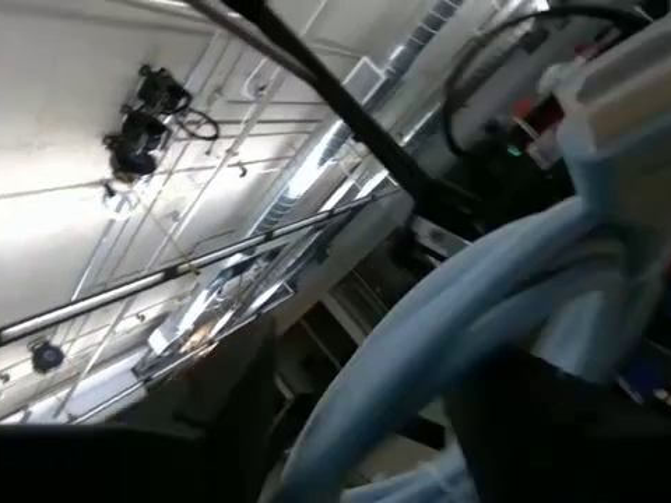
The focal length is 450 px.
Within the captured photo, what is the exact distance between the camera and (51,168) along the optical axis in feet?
8.620

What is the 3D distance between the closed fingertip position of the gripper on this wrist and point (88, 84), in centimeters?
286.0

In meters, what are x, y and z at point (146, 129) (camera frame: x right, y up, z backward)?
(-1.211, 0.780, -2.802)

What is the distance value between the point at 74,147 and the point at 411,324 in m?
3.091

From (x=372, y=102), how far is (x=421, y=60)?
0.575 m

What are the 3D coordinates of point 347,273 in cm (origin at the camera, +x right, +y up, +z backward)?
(13.2, -26.5, -553.8)

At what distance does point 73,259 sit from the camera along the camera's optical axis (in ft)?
10.775

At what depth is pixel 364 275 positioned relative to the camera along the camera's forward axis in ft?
18.088

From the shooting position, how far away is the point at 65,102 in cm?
239.7

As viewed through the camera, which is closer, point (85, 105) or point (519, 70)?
point (85, 105)

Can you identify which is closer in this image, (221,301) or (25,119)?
(25,119)

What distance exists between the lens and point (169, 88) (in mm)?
2755

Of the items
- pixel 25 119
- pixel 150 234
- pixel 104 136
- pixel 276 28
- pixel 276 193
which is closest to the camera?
pixel 276 28

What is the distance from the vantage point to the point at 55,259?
3158 millimetres

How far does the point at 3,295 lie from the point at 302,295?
3.221 m

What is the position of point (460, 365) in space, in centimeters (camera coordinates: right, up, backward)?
(2.3, -2.1, -8.6)

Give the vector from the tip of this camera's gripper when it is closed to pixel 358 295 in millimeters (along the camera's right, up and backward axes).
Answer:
(261, -513, -5372)

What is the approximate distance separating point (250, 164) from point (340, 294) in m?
2.104

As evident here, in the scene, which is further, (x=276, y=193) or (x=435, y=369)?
(x=276, y=193)

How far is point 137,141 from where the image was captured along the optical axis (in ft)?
9.222

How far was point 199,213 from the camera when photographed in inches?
159.33

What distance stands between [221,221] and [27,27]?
2531 millimetres

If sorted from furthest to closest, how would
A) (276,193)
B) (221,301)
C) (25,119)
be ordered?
(221,301), (276,193), (25,119)

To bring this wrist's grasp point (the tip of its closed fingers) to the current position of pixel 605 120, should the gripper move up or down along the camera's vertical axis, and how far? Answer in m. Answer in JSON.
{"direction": "up", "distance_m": 0.046}

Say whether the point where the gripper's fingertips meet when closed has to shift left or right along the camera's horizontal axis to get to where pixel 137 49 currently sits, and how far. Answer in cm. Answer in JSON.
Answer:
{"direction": "left", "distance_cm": 112.8}

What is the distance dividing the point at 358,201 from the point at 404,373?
556.2 centimetres

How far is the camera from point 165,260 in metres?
4.184
